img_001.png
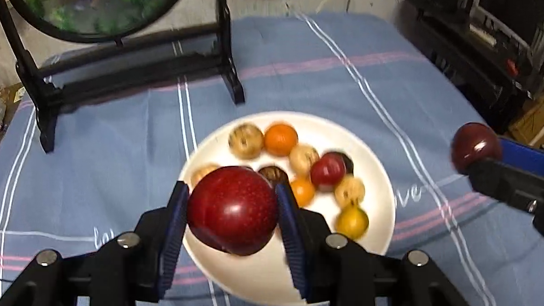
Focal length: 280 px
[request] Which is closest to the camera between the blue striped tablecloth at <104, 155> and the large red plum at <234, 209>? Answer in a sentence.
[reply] The large red plum is nearer the lens.
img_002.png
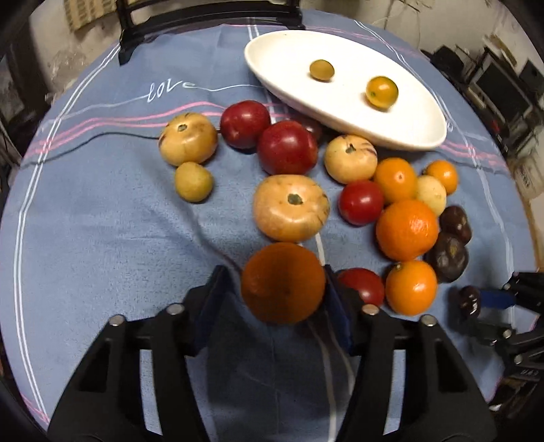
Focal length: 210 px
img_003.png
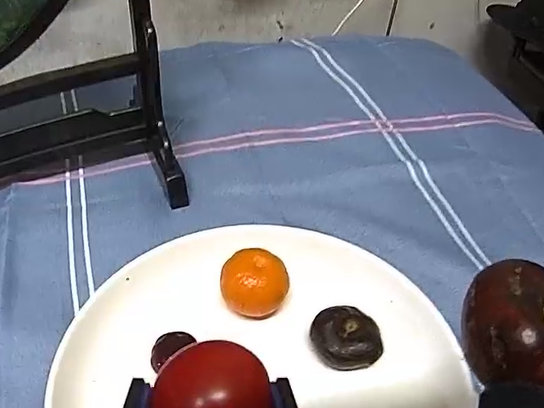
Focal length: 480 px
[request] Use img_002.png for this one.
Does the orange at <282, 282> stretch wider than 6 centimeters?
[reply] No
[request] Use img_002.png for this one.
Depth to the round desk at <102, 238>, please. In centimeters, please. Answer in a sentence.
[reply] The camera is 11.6 centimeters from the round desk at <102, 238>.
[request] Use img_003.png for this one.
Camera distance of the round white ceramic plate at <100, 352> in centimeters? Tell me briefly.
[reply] 29.2 centimeters or so.
